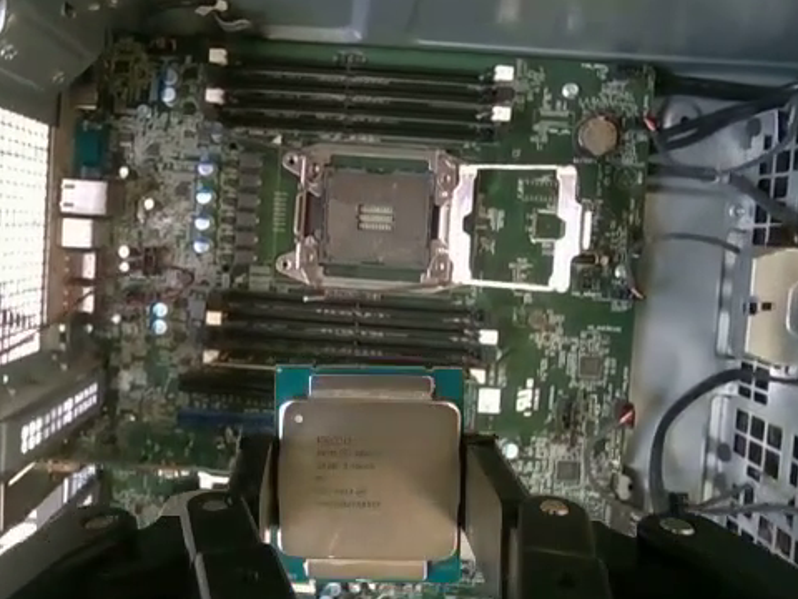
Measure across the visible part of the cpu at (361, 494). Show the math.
Actual size: about 5.0 cm
Opposite edges: (360, 579), (363, 369)
Size in the image = sqrt((363 - 360)^2 + (579 - 369)^2) = 210 px
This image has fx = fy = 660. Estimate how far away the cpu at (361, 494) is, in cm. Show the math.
Depth = focal length * actual size / size in the image = 660 * 5.0 / 210 = 15.7 cm
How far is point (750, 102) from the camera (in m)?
0.36
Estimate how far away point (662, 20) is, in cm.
28.7
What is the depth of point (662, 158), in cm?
36.6
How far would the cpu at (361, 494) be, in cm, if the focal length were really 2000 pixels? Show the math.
Depth = focal length * actual size / size in the image = 2000 * 5.0 / 210 = 47.6 cm
